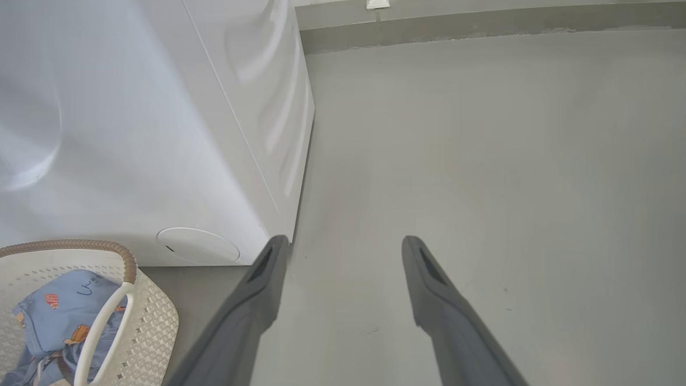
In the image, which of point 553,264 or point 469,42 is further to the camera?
point 469,42

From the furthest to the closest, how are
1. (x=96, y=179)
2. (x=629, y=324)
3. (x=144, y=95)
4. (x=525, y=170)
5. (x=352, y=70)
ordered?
1. (x=352, y=70)
2. (x=525, y=170)
3. (x=629, y=324)
4. (x=96, y=179)
5. (x=144, y=95)

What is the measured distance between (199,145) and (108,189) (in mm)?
139

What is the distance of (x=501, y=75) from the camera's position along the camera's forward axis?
68.6 centimetres

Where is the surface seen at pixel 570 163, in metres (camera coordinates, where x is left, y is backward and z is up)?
(-0.389, -0.492, 0.051)

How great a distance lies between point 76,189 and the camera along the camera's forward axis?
28.7 centimetres

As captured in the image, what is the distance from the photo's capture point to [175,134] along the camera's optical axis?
22.5 cm

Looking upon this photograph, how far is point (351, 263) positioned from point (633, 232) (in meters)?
0.40

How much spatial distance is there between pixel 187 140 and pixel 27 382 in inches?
16.66

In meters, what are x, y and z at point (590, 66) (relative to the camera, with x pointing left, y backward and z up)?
(-0.582, -0.670, 0.297)

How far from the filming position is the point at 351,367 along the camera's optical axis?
1.088 ft

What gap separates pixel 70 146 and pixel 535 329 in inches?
20.41

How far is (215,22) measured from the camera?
0.24m

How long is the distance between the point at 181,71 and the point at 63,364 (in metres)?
0.40

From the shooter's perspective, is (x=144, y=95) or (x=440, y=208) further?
(x=440, y=208)

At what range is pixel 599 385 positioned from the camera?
0.956ft

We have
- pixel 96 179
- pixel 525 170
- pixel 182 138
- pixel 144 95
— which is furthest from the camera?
pixel 525 170

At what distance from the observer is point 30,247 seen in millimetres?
343

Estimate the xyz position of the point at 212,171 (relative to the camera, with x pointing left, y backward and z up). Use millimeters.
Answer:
(118, -258, 19)

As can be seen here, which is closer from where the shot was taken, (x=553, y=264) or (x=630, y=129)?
(x=553, y=264)

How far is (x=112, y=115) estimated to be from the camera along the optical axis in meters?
0.21

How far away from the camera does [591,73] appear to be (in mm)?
652

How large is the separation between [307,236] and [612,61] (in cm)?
82.2
